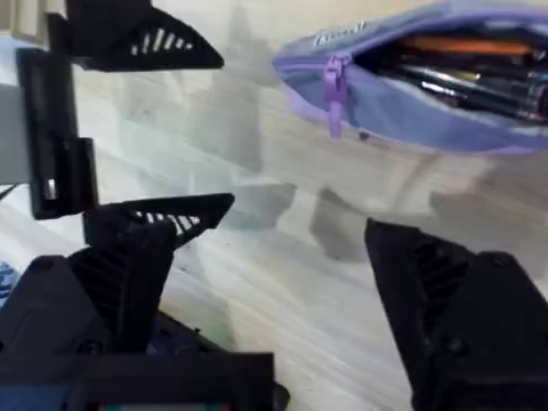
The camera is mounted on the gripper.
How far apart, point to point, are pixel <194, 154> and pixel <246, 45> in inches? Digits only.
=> 5.0
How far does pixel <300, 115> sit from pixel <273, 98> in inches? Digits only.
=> 1.4
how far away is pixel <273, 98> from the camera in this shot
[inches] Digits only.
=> 16.1
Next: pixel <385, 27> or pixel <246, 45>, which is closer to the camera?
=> pixel <385, 27>
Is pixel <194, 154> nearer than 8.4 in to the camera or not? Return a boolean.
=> False
